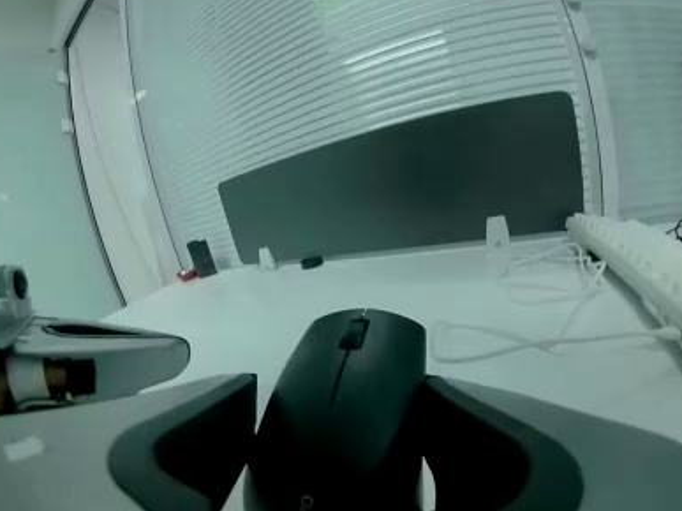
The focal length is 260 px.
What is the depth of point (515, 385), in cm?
17.2
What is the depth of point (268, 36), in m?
0.500
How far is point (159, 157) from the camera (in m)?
0.764
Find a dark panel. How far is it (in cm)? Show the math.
Pixel: (415, 185)
Endpoints: (392, 125), (410, 247)
Span in pixels = sqrt((410 - 392)^2 + (247 - 125)^2) = 123 px
Physical span: about 22.9 cm
Depth = focal length * physical span / span in pixels = 260 * 22.9 / 123 = 48.4 cm
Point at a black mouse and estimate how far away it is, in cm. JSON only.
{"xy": [339, 451], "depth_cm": 7.8}
